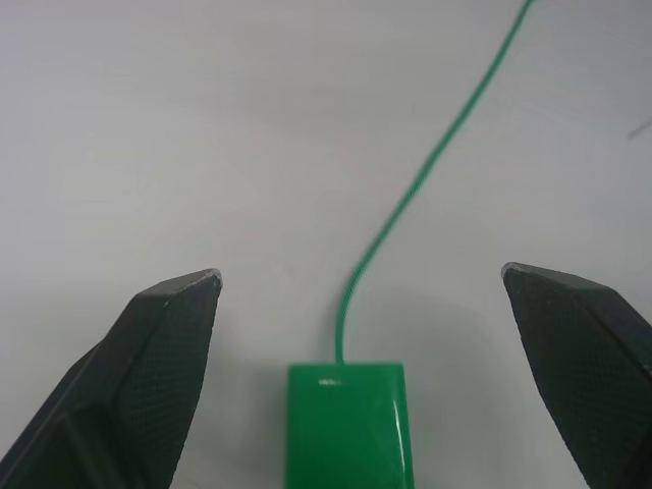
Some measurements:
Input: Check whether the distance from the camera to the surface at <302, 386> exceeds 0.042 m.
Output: Yes.
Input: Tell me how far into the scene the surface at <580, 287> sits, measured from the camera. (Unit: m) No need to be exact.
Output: ~0.07 m.
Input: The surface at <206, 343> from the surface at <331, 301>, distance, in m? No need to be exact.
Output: ~0.05 m.
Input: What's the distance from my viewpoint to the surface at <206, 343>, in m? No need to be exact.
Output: ~0.09 m.
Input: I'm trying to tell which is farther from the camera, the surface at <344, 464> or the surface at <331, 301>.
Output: The surface at <331, 301>.
